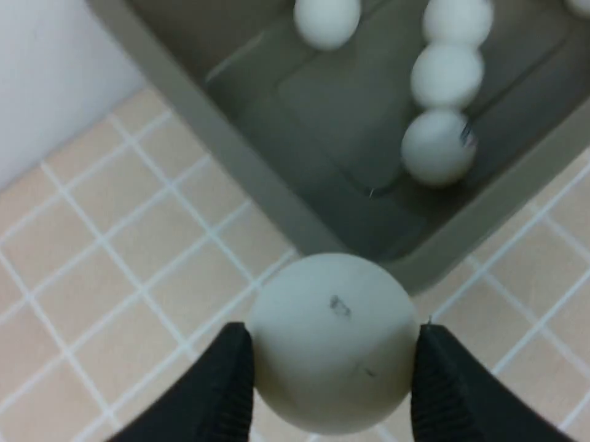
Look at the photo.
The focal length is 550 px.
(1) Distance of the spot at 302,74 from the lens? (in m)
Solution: 0.362m
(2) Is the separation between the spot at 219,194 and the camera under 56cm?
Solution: Yes
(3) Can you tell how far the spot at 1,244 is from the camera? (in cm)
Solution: 33.5cm
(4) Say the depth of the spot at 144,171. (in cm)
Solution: 34.6cm
